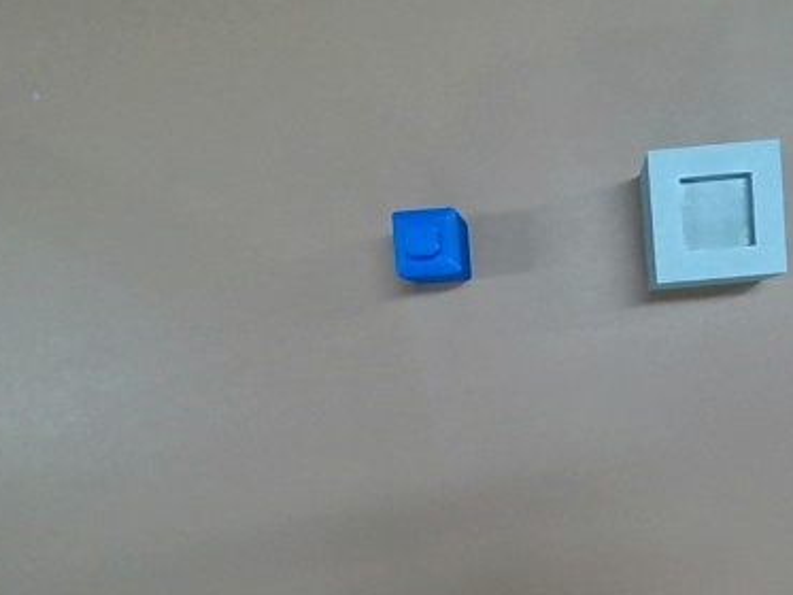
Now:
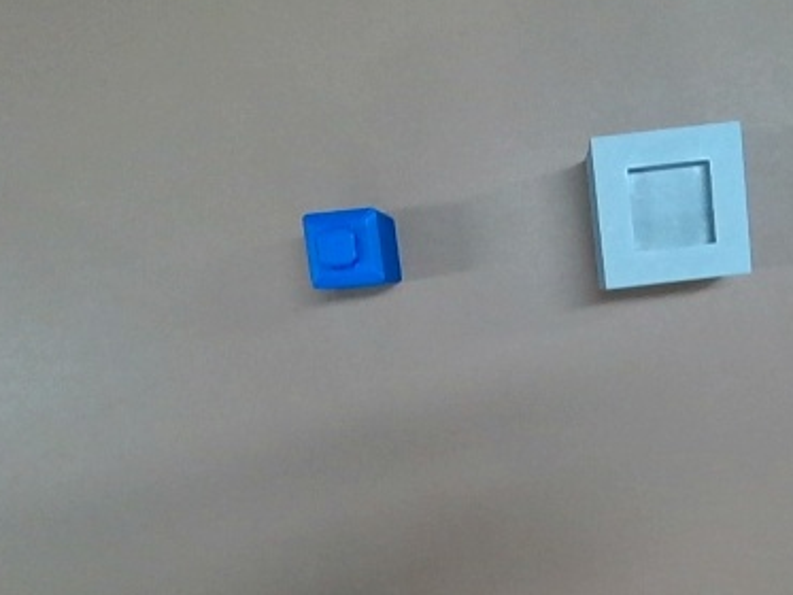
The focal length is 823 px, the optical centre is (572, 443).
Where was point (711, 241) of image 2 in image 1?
[751, 243]
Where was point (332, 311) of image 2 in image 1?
[409, 303]
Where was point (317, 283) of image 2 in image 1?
[402, 273]
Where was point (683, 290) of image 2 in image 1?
[724, 292]
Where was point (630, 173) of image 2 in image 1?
[681, 182]
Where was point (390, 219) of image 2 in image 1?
[465, 223]
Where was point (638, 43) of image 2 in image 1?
[690, 74]
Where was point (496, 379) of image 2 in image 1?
[553, 368]
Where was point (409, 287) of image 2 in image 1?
[478, 284]
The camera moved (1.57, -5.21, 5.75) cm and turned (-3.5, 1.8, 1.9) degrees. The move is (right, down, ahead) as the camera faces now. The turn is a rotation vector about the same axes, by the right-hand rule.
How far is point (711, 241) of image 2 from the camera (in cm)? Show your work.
In image 1: (751, 243)
Lens distortion: small
Corrected for the turn = (751, 243) rotated by (3.5, -1.8, -1.9) degrees = (719, 185)
Shift in y = 185 - 241 = -56 px
Pixels from centre = 185 - 443 = -258 px
Depth = (focal length × move down - pixels from centre × move ahead) / shift = (823 × (-5.21) - (-258) × 5.75) / (-56) = (-4287.83 - (-1483.5)) / (-56) = -2804.33 / (-56) = 50.1 cm
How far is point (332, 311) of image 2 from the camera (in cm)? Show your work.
In image 1: (409, 303)
Lens distortion: small
Corrected for the turn = (409, 303) rotated by (3.5, -1.8, -1.9) degrees = (374, 256)
Shift in y = 256 - 311 = -55 px
Pixels from centre = 256 - 443 = -187 px
Depth = (focal length × move down - pixels from centre × move ahead) / shift = (823 × (-5.21) - (-187) × 5.75) / (-55) = (-4287.83 - (-1075.25)) / (-55) = -3212.58 / (-55) = 58.4 cm
